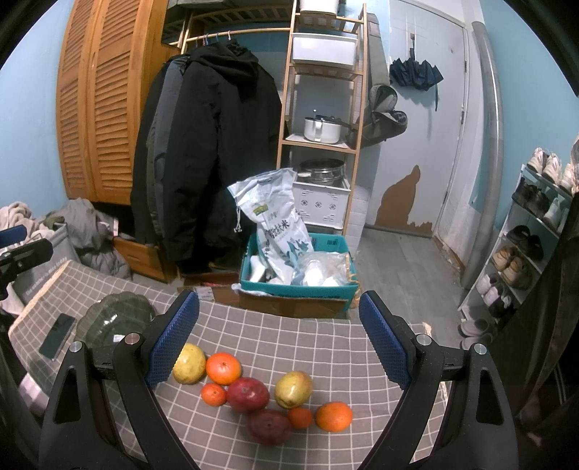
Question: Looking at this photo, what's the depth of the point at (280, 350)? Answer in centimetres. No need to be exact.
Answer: About 43 centimetres.

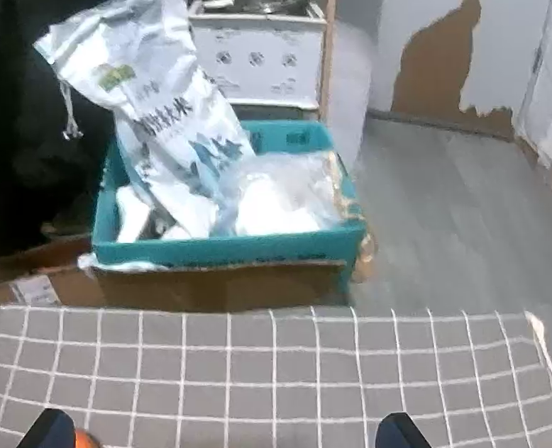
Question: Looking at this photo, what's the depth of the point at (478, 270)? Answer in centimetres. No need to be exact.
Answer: About 105 centimetres.

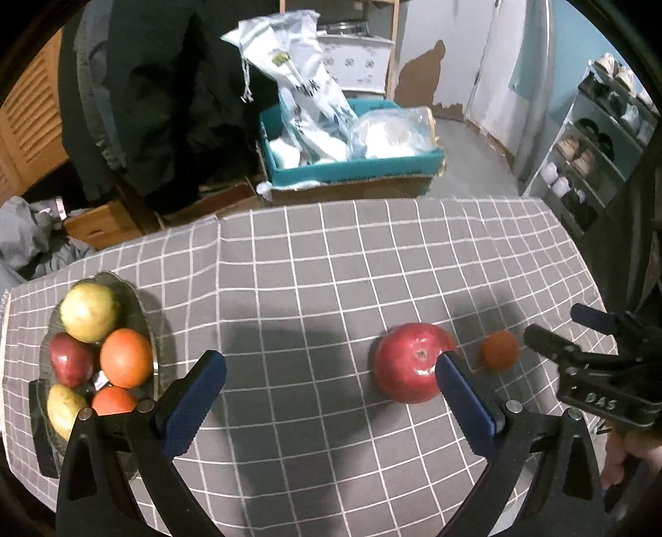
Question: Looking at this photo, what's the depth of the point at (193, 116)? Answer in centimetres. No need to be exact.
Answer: About 41 centimetres.

